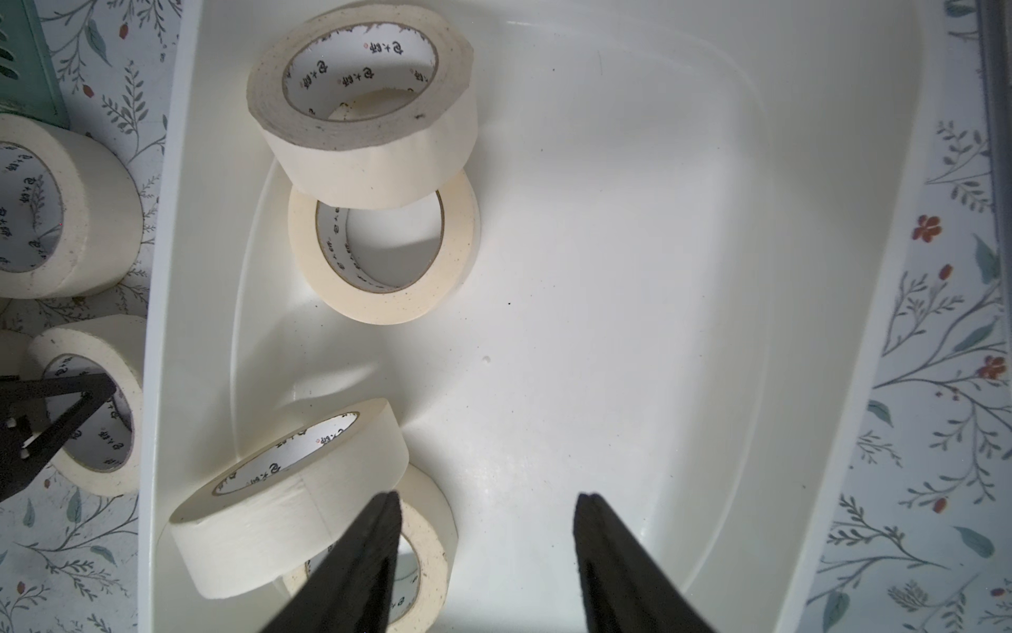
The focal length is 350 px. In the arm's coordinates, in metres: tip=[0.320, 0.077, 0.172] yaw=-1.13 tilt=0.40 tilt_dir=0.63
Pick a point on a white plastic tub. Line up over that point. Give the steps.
White plastic tub: pixel (644, 357)
Going straight down, the gripper lands at: (513, 371)
Gap right in the image: about 0.093 m
Gap up in the image: about 0.012 m
Image right, in the arm's axes = (cos(yaw), sin(yaw)) = (cos(-1.13), sin(-1.13)) = (0.427, -0.904)
Image up, in the arm's axes = (-sin(yaw), cos(yaw)) = (0.904, 0.427)
Move = gap right * image right + gap up * image up = 0.093 * (0.427, -0.904) + 0.012 * (0.904, 0.427) = (0.051, -0.079) m
Target = tip + move = (0.320, 0.077) + (0.051, -0.079) = (0.371, -0.002) m
Length of the move = sqrt(0.051^2 + (-0.079)^2) = 0.094 m
Lined up before the move (within 0.02 m)? 0.094 >= 0.02, so no
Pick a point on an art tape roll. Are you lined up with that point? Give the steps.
Art tape roll: pixel (381, 56)
Going straight down, the gripper lands at: (513, 371)
Gap right in the image: about -0.080 m
Gap up in the image: about 0.184 m
Image right, in the arm's axes = (cos(yaw), sin(yaw)) = (cos(-1.13), sin(-1.13)) = (0.427, -0.904)
Image up, in the arm's axes = (-sin(yaw), cos(yaw)) = (0.904, 0.427)
Move = gap right * image right + gap up * image up = -0.080 * (0.427, -0.904) + 0.184 * (0.904, 0.427) = (0.132, 0.151) m
Target = tip + move = (0.320, 0.077) + (0.132, 0.151) = (0.452, 0.228) m
Length of the move = sqrt(0.132^2 + 0.151^2) = 0.201 m
Lined up (within 0.02 m)? 0.201 >= 0.02, so no
